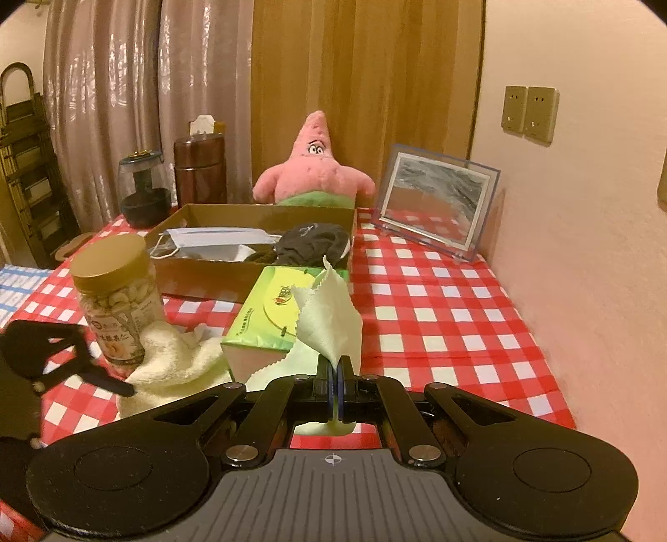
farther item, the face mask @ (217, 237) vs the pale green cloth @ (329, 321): The face mask.
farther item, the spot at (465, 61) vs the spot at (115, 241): The spot at (465, 61).
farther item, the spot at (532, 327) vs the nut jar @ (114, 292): The spot at (532, 327).
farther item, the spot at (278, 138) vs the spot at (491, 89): The spot at (278, 138).
